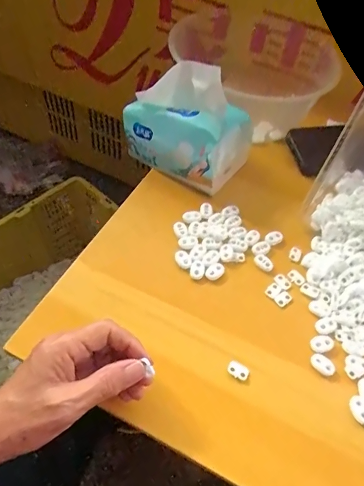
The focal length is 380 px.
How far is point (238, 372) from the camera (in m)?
0.351
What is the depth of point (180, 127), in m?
0.421
